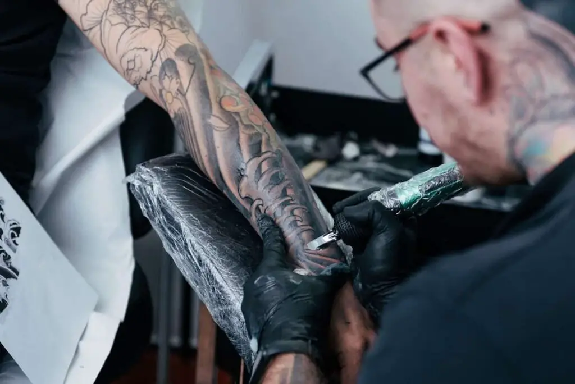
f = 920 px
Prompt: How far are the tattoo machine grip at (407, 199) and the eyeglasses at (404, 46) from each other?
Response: Approx. 11 inches.

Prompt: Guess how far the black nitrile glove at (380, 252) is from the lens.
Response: Approx. 41 inches.

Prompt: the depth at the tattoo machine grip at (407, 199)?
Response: Approx. 43 inches.

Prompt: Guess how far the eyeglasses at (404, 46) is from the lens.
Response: Approx. 35 inches.

